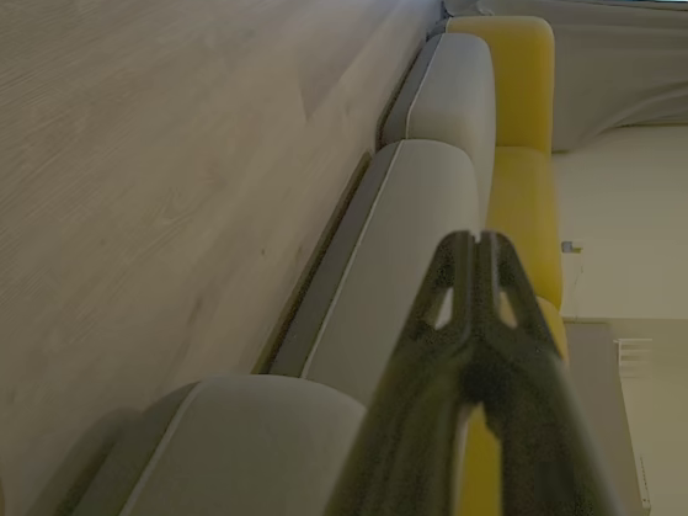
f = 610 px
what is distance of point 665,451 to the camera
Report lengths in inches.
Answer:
86.6 inches
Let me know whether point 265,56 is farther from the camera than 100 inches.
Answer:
no
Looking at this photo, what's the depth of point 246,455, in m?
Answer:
0.706 metres
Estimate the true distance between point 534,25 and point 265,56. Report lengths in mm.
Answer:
2052 millimetres
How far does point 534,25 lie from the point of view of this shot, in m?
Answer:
2.786 metres
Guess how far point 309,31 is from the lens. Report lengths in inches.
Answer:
56.4 inches
